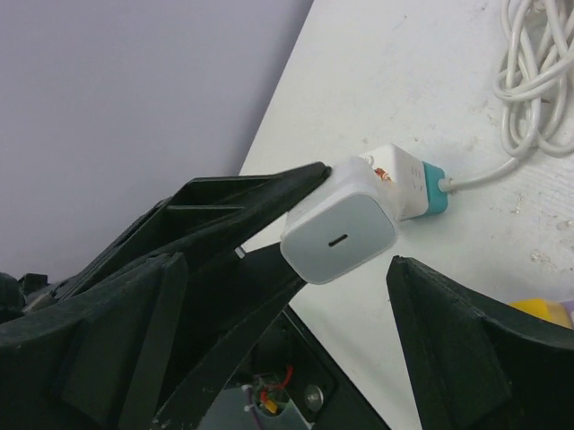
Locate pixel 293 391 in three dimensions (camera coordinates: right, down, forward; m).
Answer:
(0.009, 0.226, 0.499)

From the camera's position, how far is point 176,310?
0.14m

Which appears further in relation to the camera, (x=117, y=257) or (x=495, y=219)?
(x=495, y=219)

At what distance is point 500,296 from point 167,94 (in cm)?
50.5

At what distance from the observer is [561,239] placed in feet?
1.02

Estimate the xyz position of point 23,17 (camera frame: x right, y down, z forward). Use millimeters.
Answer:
(-304, -229, 450)

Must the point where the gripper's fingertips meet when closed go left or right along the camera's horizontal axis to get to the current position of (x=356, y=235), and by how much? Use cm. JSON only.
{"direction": "right", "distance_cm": 2.6}

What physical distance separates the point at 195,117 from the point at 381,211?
1.757 ft

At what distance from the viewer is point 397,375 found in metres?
0.40

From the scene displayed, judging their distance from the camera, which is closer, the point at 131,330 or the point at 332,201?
the point at 131,330

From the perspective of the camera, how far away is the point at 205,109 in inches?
24.47

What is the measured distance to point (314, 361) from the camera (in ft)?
1.58

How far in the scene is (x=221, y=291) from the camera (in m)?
0.18

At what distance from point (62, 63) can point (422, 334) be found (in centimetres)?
54.7

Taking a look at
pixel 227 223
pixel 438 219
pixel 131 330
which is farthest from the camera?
pixel 438 219

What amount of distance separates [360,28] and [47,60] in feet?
1.32

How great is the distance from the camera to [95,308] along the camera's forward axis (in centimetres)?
8.9

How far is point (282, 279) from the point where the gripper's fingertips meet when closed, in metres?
0.03

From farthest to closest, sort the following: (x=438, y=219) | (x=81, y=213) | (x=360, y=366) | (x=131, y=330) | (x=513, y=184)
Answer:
(x=81, y=213) → (x=360, y=366) → (x=438, y=219) → (x=513, y=184) → (x=131, y=330)

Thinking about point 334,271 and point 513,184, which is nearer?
point 334,271

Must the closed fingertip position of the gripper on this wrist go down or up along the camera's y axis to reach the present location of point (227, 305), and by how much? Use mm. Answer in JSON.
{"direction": "down", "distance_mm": 22}

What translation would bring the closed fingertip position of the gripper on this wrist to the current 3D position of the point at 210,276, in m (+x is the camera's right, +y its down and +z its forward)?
(-0.034, 0.009, 0.026)

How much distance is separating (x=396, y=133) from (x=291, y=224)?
340mm

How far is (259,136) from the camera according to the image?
65.7cm

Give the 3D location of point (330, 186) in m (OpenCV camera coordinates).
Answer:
(0.017, -0.011, 0.151)

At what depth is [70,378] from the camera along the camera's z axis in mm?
74

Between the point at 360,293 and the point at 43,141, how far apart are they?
459 mm
